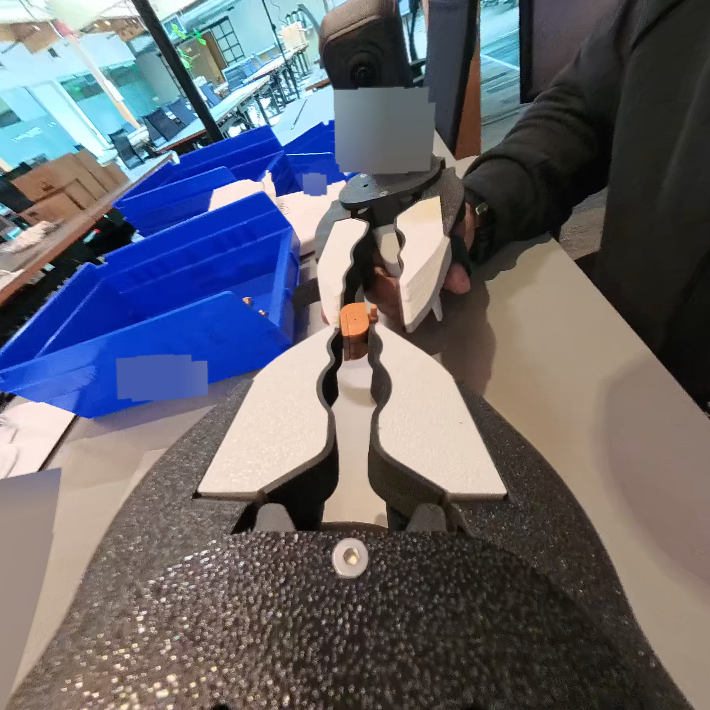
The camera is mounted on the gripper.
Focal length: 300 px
> How far away does the grey table near (x=538, y=345) sit from the point where this was shot (inches)? Answer in a sentence.
The distance between the camera and the grey table near (x=538, y=345) comes out to 9.2 inches.
> From the camera's viewpoint, is point (x=478, y=446) closer in than point (x=54, y=83)? True or false?
true
> How far does the camera sit from point (x=177, y=656) (inches)? Answer in a sentence.
Looking through the camera, point (x=177, y=656) is about 1.5 inches away.
> Is point (x=544, y=461) nearer the camera than point (x=79, y=450), or is it the reverse? Answer in a sentence.
The nearer to the camera, of point (x=544, y=461) and point (x=79, y=450), is point (x=544, y=461).
